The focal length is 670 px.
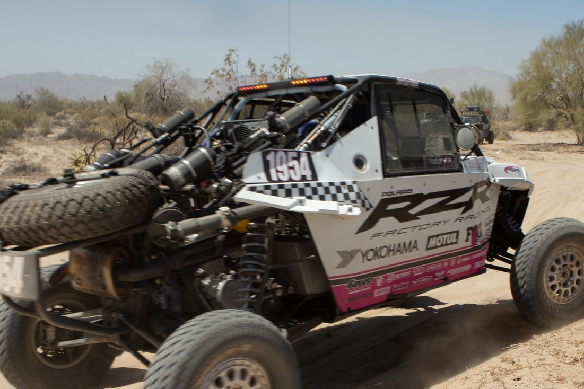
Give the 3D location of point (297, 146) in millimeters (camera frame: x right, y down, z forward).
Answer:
(40, -320, 4548)

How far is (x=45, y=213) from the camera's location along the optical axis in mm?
3574

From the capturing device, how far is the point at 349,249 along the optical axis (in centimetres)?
453

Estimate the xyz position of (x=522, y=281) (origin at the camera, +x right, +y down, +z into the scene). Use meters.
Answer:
(1.94, 0.73, 5.48)

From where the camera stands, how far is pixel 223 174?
15.4 feet

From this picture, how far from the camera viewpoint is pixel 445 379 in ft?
15.8

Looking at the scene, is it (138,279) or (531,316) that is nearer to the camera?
(138,279)

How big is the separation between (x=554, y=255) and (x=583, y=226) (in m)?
0.48

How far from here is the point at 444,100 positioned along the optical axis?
18.0ft

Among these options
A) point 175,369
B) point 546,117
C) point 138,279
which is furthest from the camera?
point 546,117

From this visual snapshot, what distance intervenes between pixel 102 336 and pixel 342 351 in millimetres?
2473

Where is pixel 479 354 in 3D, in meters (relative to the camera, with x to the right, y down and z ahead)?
(1.54, 1.31, 5.32)

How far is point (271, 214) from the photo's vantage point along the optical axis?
435 centimetres

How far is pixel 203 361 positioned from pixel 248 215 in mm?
1042

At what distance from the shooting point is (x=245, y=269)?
14.0 ft

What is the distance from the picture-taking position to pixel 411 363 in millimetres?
5359

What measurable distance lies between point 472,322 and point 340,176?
2.69 metres

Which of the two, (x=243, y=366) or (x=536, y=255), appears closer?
(x=243, y=366)

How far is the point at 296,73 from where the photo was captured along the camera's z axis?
707 inches

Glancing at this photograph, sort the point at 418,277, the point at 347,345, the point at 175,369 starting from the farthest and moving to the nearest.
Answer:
the point at 347,345, the point at 418,277, the point at 175,369

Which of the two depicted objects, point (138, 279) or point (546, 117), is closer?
point (138, 279)

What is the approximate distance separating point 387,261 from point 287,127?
48.1 inches

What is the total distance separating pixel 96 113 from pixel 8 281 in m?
23.7
